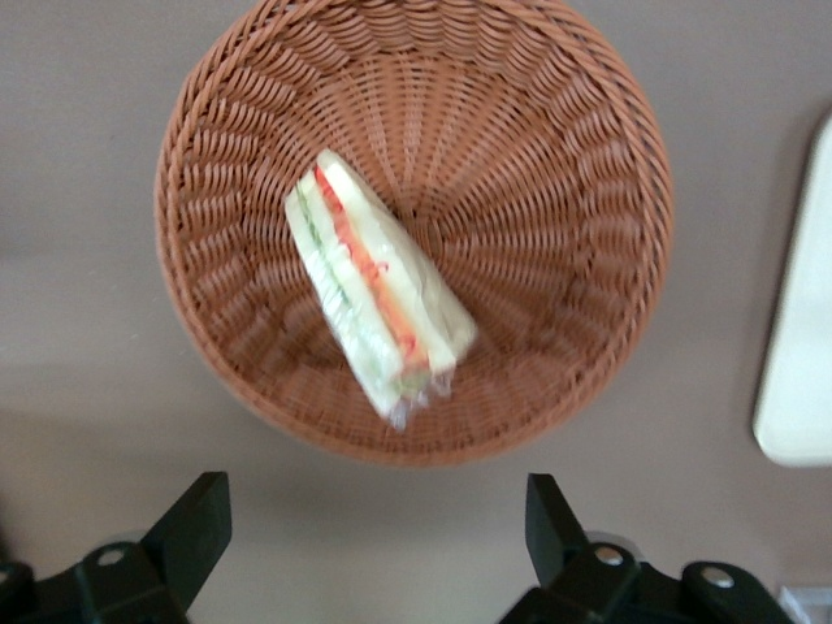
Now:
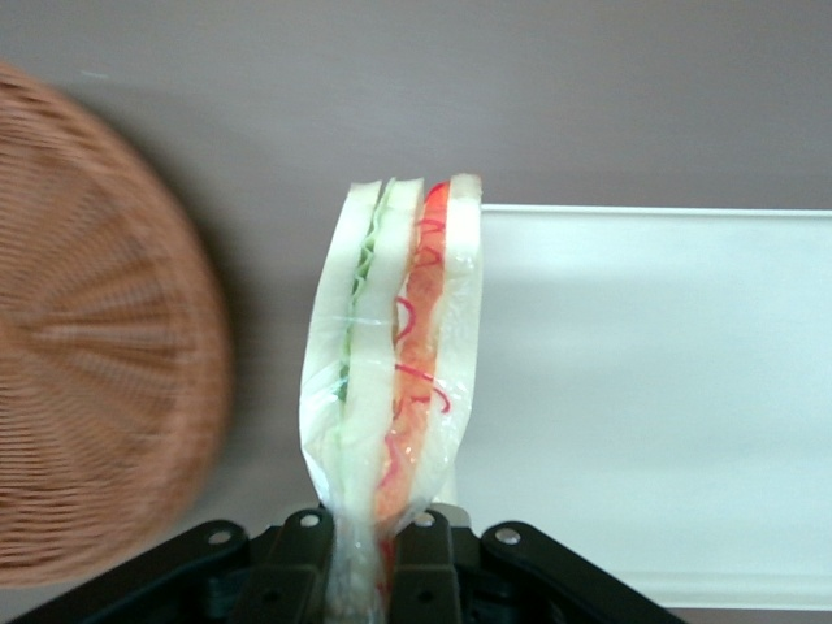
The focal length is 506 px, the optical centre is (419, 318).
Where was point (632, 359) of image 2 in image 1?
out of view
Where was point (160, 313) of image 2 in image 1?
[564, 216]
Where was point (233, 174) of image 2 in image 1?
[637, 74]
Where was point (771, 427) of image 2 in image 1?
out of view
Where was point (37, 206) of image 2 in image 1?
[460, 120]
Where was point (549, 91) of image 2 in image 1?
out of view
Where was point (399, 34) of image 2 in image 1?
out of view
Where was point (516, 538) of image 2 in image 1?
on the gripper
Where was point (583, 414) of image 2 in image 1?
out of view
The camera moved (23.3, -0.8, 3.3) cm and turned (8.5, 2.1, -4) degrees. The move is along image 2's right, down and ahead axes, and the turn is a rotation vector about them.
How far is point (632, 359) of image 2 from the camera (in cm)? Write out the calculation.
Match in image 1: out of view, so can't triangulate
Depth by eye: about 30.9 cm
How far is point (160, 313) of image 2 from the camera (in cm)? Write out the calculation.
Match in image 1: (564, 216)
Lens distortion: small
Corrected for the turn = (564, 216) rotated by (-8.5, -2.1, 4) degrees = (546, 302)
Disparity in x = 546 - 160 = 386 px
Pixels from centre = 546 - 419 = 127 px
Depth = (focal length * move right - pixels from centre * move ahead) / disparity = (506 * 23.3 - 127 * 3.3) / 386 = (11789.8 - 419.1) / 386 = 11370.7 / 386 = 29.5 cm
